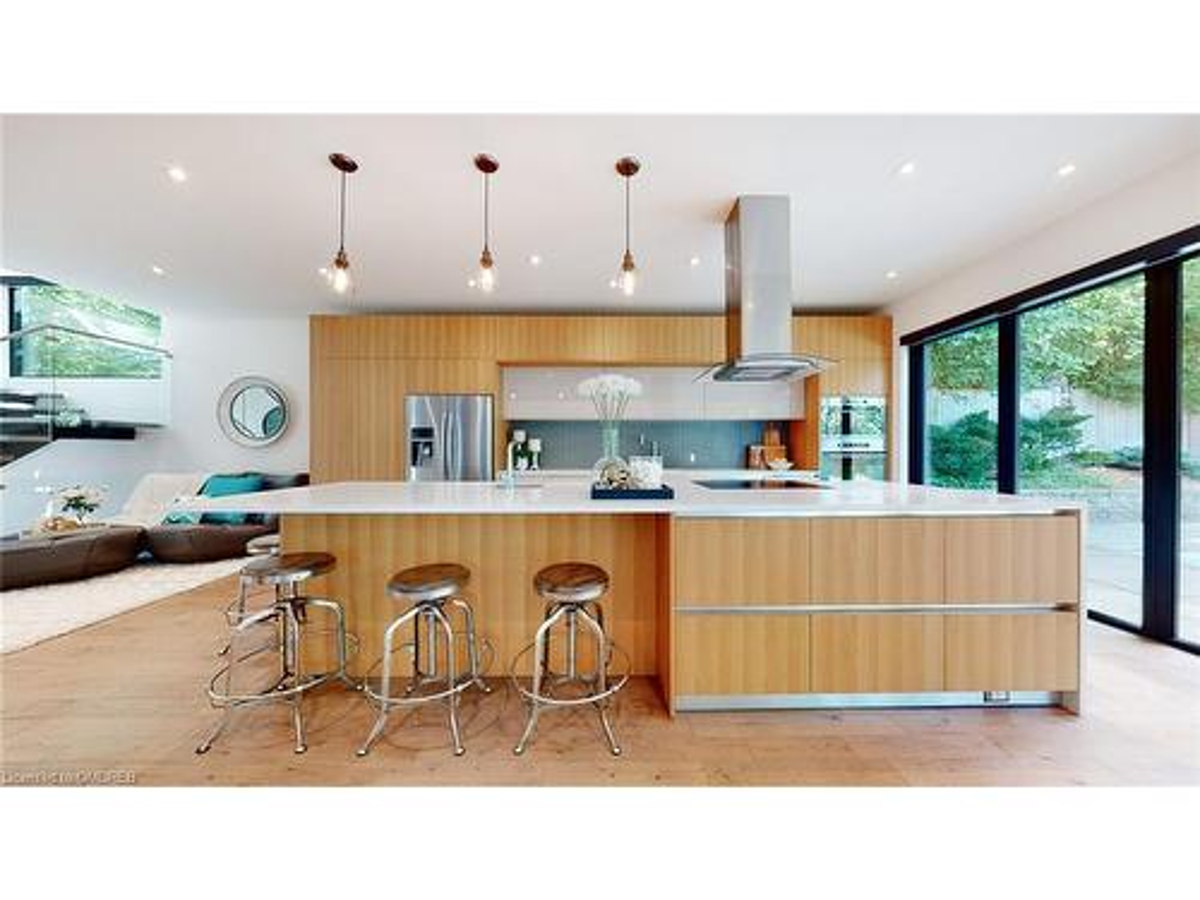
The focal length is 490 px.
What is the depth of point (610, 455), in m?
2.305
